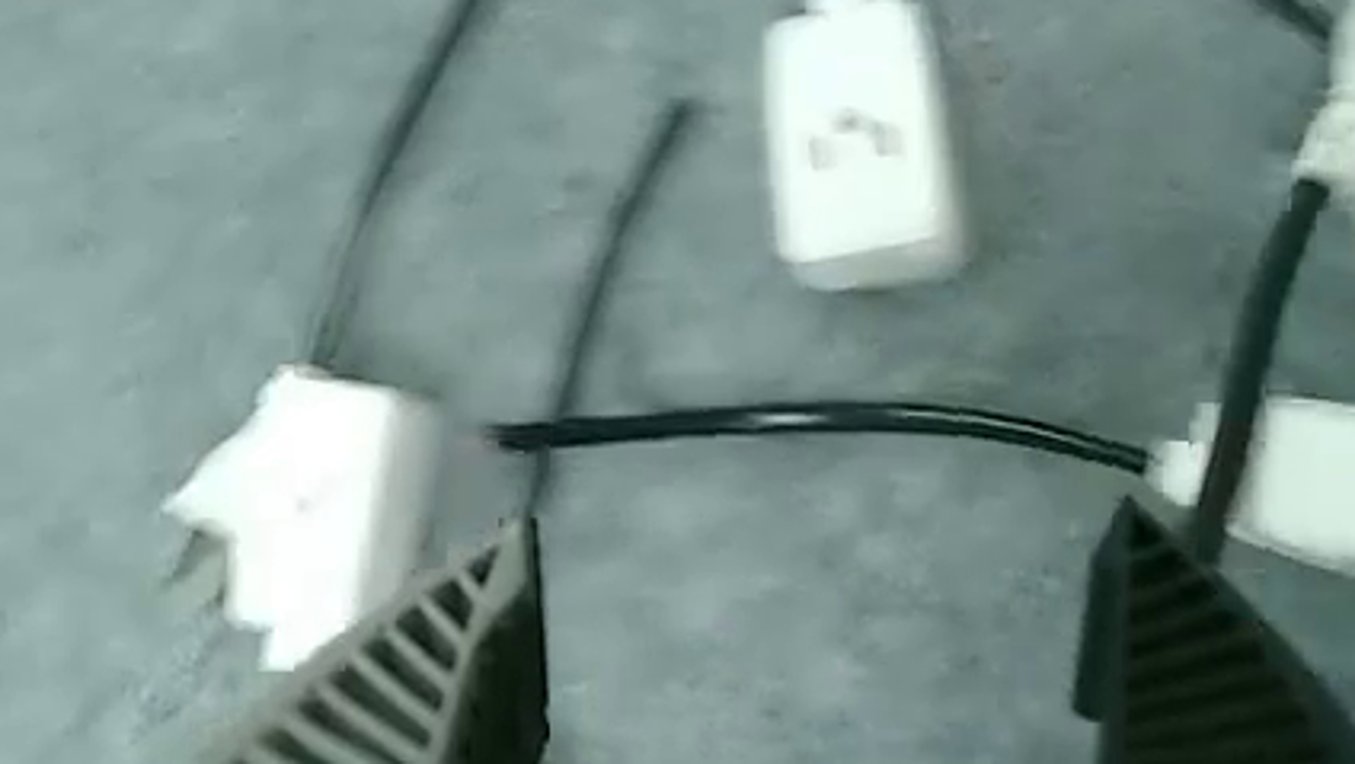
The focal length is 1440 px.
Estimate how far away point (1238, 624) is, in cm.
10.7
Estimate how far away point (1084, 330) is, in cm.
25.1
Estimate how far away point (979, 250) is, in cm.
26.3
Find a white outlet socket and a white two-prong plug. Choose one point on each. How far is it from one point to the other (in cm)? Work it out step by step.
White outlet socket: at (861, 142), depth ≈ 25.6 cm
White two-prong plug: at (311, 497), depth ≈ 27.9 cm
Gap in the image plane ≈ 12.3 cm
Depth gap = 27.9 − 25.6 = 2.3 cm
Distance = √(gap in the image plane² + depth gap²) = √(12.3² + 2.3²) = 12.5 cm
